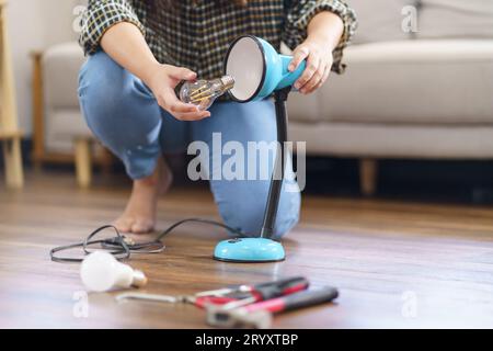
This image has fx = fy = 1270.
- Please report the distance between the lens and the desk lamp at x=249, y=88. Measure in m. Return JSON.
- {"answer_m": 1.89}
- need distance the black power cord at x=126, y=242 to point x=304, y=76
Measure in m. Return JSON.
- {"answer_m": 0.42}
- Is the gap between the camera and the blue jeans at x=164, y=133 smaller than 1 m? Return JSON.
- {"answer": false}
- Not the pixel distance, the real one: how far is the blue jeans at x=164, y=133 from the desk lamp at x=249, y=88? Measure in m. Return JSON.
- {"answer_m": 0.43}
